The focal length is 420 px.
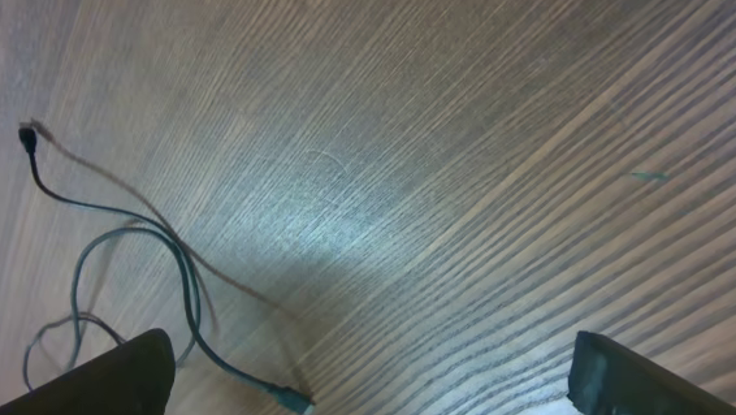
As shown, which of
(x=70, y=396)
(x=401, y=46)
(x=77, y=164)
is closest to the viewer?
(x=70, y=396)

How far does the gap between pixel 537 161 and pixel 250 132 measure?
0.16 metres

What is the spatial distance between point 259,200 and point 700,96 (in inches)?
8.86

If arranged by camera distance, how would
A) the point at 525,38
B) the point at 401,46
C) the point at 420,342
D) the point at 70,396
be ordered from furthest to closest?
the point at 420,342
the point at 401,46
the point at 525,38
the point at 70,396

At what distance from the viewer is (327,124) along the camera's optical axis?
227mm

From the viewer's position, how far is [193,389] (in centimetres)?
35.6

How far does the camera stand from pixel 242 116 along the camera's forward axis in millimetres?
249

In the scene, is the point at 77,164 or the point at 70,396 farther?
the point at 77,164

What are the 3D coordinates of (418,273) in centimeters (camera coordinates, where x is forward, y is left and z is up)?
(23.2, -2.8, -3.6)

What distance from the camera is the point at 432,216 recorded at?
0.22 metres

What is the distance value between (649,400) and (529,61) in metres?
0.14

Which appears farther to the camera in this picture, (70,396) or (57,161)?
(57,161)

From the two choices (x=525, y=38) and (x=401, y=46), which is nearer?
(x=525, y=38)

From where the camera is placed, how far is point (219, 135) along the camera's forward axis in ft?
0.85

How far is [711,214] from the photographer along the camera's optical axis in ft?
0.54

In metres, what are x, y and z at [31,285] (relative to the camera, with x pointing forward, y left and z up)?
(0.418, 0.328, -0.076)

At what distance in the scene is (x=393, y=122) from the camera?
21.1 cm

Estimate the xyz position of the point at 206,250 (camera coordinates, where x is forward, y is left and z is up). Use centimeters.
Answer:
(29.7, 11.3, -3.0)

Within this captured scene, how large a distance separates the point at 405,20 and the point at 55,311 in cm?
43.3

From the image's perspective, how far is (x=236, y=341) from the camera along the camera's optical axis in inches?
12.35

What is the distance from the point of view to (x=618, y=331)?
195mm

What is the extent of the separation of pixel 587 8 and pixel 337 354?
233mm

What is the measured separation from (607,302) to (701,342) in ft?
0.13
